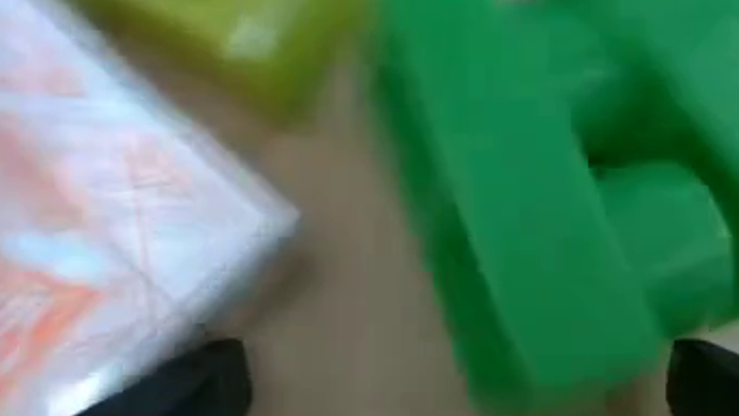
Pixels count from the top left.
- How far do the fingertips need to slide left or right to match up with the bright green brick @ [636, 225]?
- Best guess: 0.020 metres to the right.
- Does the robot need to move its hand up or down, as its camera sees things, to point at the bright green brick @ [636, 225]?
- Should be up.
